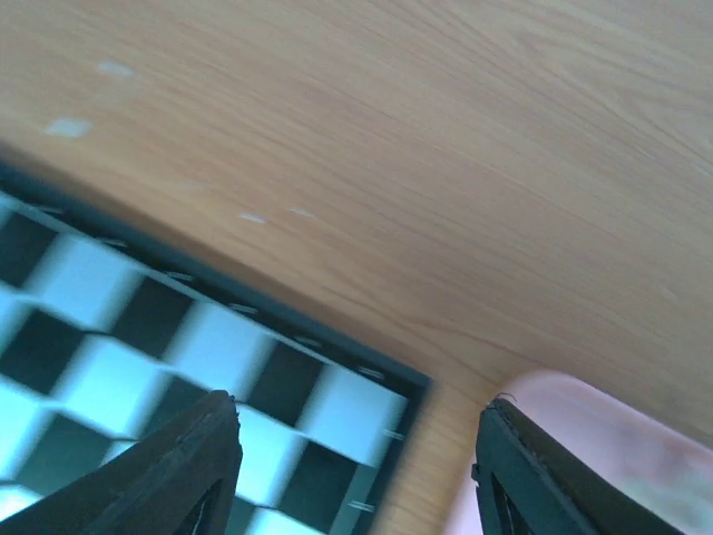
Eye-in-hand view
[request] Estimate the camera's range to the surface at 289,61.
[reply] 24.2 centimeters or so.
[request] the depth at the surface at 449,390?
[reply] Somewhere near 21.6 centimeters.
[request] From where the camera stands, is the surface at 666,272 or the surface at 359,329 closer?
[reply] The nearer one is the surface at 359,329.
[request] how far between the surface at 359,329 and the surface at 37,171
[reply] The distance is about 17.3 centimeters.
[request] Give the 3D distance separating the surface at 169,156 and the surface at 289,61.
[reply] Best guess: 8.4 centimeters.
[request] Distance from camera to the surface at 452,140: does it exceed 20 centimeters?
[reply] Yes
